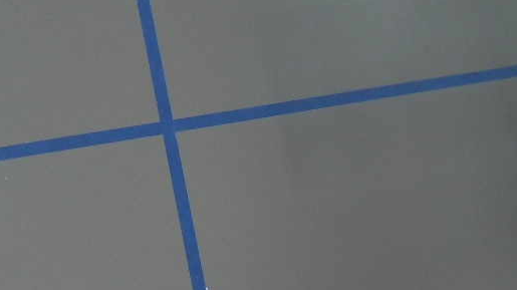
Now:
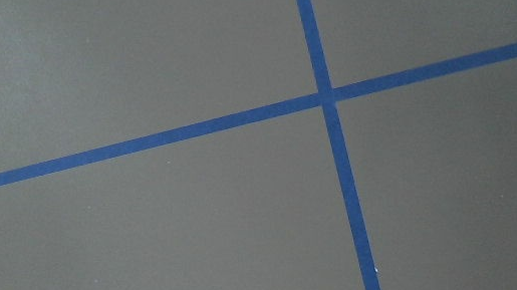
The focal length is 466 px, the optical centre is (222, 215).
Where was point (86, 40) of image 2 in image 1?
out of view
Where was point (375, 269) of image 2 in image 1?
[206, 288]
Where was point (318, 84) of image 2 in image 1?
[160, 115]
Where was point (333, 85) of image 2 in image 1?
[174, 117]
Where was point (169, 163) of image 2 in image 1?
[7, 179]
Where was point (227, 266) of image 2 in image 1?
[64, 285]
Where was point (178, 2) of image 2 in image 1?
[25, 20]
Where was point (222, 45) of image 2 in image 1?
[68, 67]
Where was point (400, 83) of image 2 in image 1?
[232, 121]
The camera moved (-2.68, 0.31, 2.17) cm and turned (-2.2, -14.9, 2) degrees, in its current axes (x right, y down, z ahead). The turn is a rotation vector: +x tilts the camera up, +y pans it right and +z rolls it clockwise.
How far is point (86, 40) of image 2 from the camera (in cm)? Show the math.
Match in image 1: out of view, so can't triangulate
Depth by eye: about 37.1 cm
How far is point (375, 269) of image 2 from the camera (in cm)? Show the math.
Match in image 1: (206, 288)
Lens distortion: small
With the camera's turn undone = (206, 288) rotated by (2.2, 14.9, -2) degrees = (331, 270)
Parallax in x = 331 - 375 = -44 px
Pixels from centre = 331 - 222 = 109 px
Depth = (focal length * move right - pixels from centre * move ahead) / parallax = (466 * (-2.68) - 109 * 2.17) / (-44) = (-1248.88 - 236.53) / (-44) = -1485.41 / (-44) = 33.8 cm
